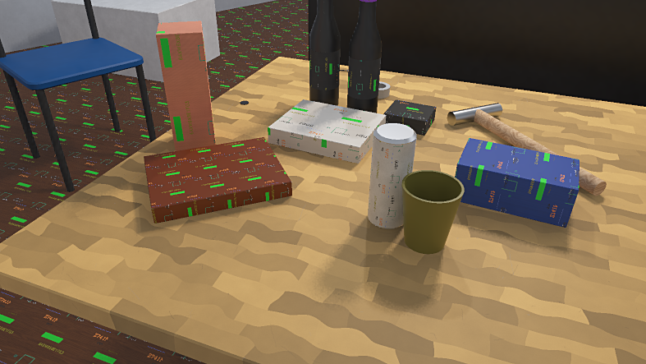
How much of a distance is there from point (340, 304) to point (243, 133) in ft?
1.458

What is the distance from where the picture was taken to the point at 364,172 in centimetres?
77.2

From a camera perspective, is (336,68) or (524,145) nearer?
(524,145)

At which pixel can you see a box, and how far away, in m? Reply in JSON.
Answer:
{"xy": [213, 178], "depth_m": 0.706}

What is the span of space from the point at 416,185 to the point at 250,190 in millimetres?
229

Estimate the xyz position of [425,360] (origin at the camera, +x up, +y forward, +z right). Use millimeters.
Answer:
(-173, 476, 100)

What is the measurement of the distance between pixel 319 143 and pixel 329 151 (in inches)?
0.84

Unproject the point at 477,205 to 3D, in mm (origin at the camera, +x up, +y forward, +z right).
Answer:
(-34, 696, 220)

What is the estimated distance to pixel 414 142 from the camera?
1.931 ft

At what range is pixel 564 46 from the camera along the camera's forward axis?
3.958 feet

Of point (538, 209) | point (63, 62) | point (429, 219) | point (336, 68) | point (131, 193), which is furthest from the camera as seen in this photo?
point (63, 62)

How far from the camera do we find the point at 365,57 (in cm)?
87.8

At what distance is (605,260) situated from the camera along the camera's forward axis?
60.3 centimetres

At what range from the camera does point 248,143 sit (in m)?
0.799

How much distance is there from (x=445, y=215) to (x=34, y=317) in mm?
1331

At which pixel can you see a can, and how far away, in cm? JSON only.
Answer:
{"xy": [390, 173], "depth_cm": 60.0}

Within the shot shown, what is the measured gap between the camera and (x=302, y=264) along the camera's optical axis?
59.1 cm

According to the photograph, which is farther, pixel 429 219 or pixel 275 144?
pixel 275 144

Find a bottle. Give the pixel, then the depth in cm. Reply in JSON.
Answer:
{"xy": [364, 57], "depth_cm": 87.8}

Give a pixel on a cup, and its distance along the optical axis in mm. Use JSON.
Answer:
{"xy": [427, 214], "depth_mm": 568}

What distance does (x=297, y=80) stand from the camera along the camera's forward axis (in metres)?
1.112
